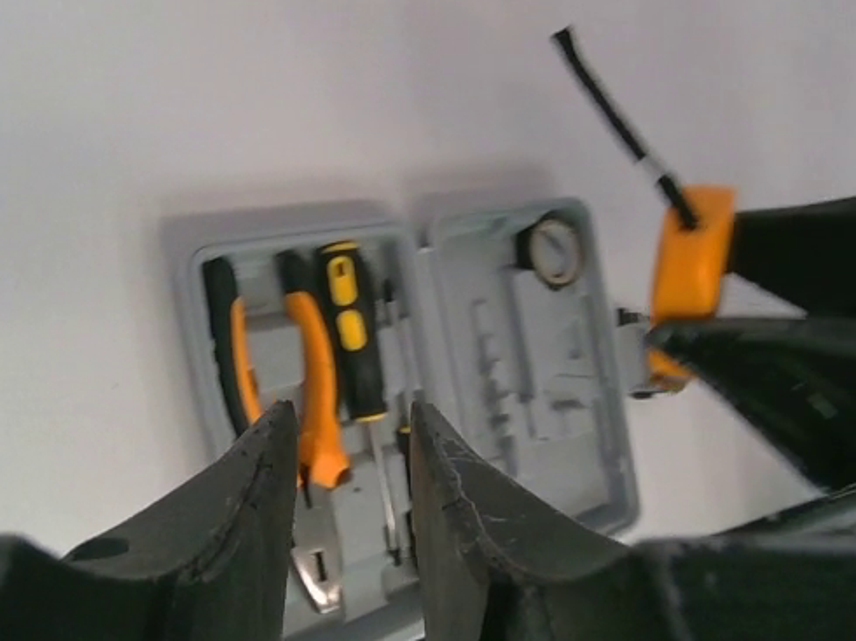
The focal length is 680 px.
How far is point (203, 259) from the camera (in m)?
0.287
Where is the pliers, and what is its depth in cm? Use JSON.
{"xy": [324, 460], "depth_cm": 30.4}
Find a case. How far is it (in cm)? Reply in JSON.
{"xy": [514, 355], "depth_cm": 38.1}
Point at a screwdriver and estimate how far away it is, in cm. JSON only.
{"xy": [343, 271], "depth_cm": 31.6}
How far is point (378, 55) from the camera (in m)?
0.364
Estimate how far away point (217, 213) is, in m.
0.314
